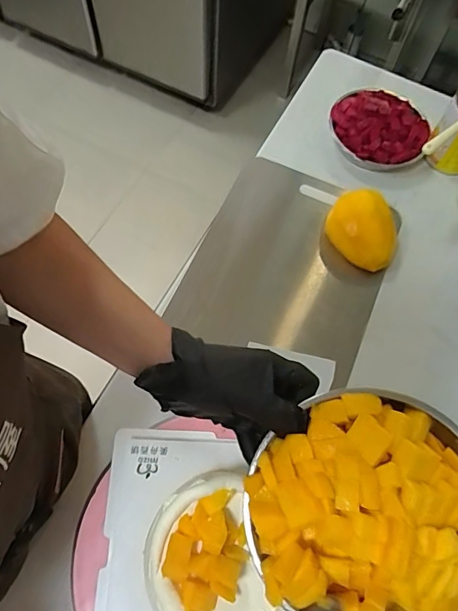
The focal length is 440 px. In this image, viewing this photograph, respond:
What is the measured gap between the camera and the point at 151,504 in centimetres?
40.8

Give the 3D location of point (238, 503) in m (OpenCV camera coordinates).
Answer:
(0.009, 0.182, 0.379)

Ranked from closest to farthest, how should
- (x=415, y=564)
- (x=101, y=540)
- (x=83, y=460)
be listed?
(x=415, y=564) → (x=101, y=540) → (x=83, y=460)

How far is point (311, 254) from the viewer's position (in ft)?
2.443

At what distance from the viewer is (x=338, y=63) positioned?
3.147 ft

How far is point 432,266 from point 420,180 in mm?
171

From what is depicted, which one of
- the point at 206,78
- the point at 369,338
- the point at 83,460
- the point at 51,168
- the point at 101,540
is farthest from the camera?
the point at 206,78

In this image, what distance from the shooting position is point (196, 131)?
2.152 m

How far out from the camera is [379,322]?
0.702 meters

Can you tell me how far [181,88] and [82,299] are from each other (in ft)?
6.547

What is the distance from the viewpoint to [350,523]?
283mm

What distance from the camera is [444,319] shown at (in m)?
0.699

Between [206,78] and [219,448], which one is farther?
[206,78]

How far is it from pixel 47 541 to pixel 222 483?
0.323m

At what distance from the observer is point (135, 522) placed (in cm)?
40.3

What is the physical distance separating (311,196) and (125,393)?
474 millimetres

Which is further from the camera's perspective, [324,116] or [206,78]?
[206,78]

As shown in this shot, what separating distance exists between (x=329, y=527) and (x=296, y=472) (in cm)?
4.4

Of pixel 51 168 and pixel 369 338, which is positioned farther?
pixel 369 338

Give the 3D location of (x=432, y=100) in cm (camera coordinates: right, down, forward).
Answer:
(41.2, -40.3, 94.3)

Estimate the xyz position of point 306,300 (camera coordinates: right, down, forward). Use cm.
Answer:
(12.4, 0.0, 70.3)

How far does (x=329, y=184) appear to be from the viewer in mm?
826

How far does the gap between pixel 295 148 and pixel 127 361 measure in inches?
24.09
